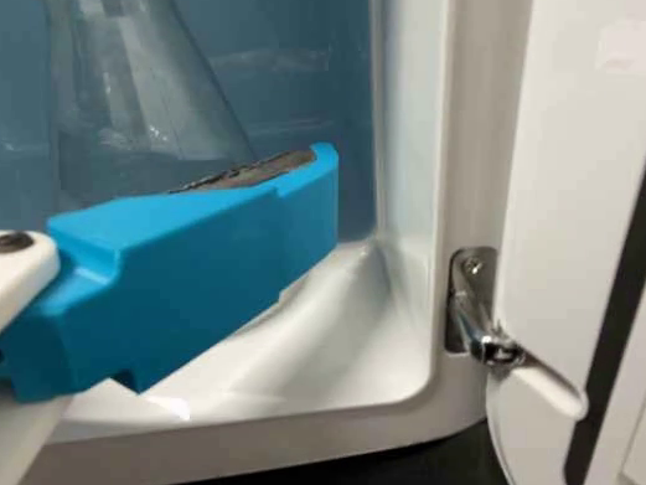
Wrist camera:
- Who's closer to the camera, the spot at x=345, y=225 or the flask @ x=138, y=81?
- Looks like the flask @ x=138, y=81.
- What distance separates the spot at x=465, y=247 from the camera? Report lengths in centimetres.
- Maybe 13 cm.
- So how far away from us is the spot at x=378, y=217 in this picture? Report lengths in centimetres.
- 21 cm.
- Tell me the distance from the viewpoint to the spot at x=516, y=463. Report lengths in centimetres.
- That's 14 cm.
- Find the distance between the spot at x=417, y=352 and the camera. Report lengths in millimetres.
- Around 161 mm.
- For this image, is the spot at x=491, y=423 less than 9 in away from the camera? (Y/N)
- Y
